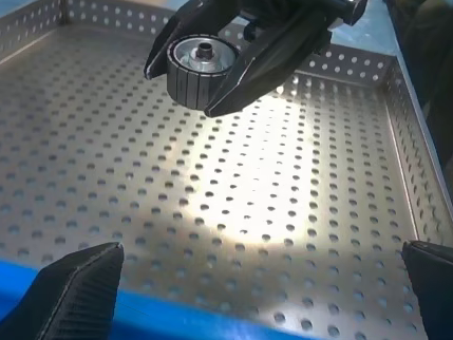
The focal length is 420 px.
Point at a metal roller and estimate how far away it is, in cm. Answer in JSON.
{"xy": [202, 59], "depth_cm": 19.6}
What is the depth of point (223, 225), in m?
0.284
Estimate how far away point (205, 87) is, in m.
0.194
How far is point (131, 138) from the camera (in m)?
0.348
